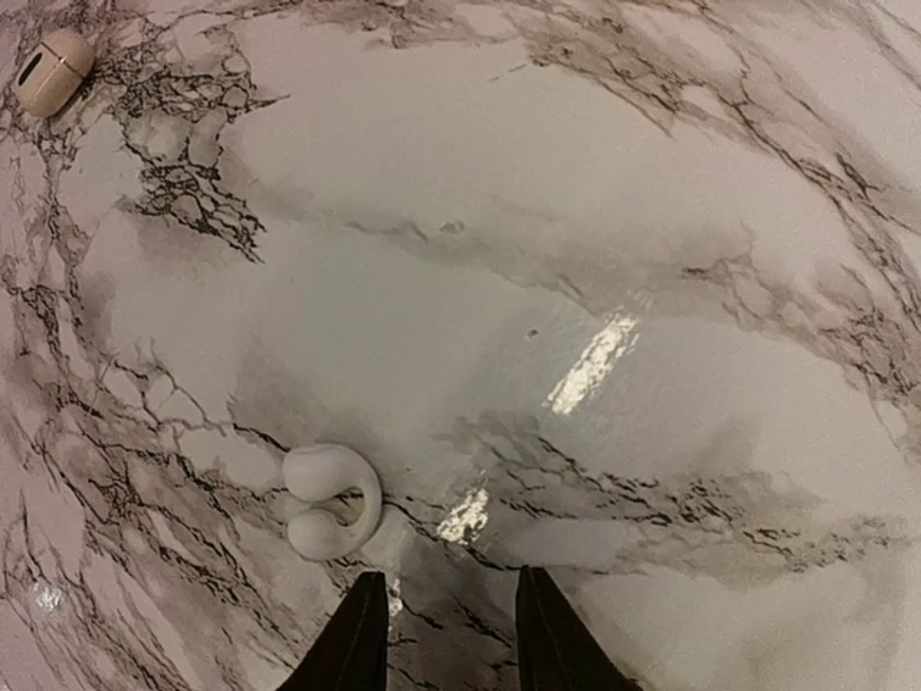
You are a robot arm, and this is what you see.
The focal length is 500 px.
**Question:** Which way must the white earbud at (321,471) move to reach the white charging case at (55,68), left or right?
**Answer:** Left

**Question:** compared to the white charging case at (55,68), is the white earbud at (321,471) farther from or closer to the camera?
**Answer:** Closer

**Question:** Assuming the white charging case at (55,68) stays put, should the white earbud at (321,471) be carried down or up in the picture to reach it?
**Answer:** Up

